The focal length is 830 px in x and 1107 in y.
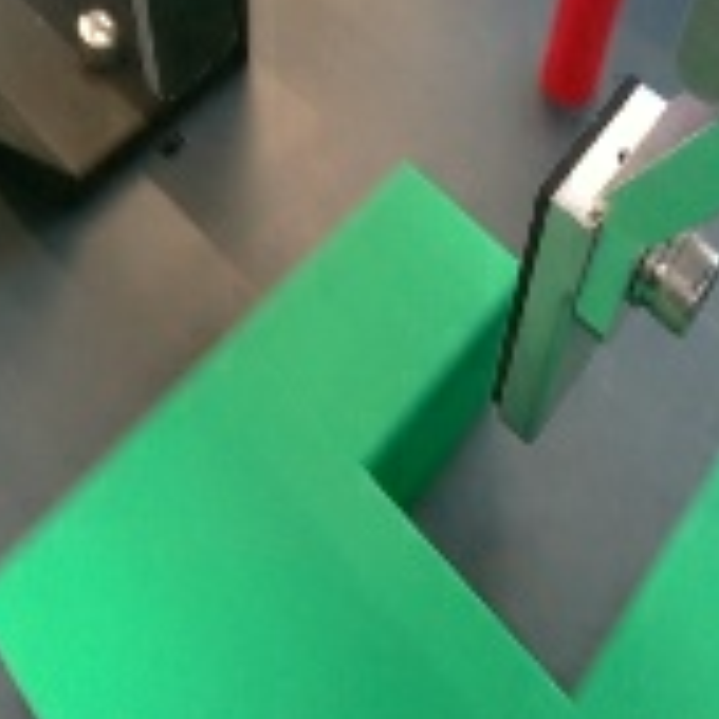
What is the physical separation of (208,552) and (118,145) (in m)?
0.10

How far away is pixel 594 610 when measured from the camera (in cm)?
15.7

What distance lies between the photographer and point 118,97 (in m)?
0.20

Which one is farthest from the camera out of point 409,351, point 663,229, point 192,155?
point 192,155

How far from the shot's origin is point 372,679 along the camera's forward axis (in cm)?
11.7

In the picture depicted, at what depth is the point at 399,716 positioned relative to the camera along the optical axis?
0.12 metres

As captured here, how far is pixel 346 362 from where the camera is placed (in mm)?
142

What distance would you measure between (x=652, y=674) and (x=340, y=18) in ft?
0.52

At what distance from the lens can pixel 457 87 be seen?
22.1 centimetres

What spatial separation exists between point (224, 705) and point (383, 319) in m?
0.06

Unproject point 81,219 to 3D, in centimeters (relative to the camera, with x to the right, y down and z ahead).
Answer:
(-6.6, -2.5, 19.1)

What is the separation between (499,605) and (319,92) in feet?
0.37

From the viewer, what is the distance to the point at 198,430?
0.437ft

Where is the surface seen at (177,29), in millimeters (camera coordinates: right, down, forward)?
(-34, -46, 151)

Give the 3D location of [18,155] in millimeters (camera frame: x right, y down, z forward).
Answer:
(-73, -33, 172)

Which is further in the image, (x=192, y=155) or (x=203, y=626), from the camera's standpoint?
(x=192, y=155)

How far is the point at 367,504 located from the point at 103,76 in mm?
122

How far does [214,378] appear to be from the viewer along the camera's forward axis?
13.8 cm

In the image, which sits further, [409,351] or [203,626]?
[409,351]

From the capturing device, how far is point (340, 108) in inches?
8.44

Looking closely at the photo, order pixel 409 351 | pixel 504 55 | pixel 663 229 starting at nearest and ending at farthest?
pixel 663 229, pixel 409 351, pixel 504 55

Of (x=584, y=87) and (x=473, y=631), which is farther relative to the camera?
(x=584, y=87)

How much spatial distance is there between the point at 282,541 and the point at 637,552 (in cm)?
7.6
